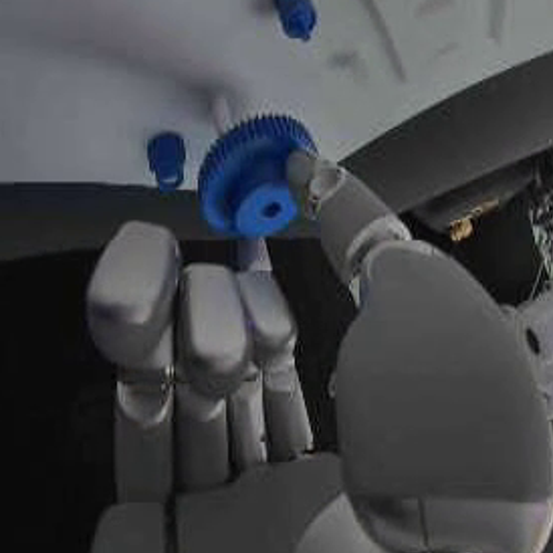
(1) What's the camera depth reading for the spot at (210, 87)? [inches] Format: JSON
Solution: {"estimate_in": 4.9}
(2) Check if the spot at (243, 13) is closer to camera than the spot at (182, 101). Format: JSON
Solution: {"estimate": true}
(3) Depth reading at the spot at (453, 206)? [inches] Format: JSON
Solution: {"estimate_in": 44.4}
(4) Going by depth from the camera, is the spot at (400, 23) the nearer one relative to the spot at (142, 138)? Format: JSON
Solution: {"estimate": true}
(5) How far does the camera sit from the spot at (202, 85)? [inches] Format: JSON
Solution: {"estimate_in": 4.8}
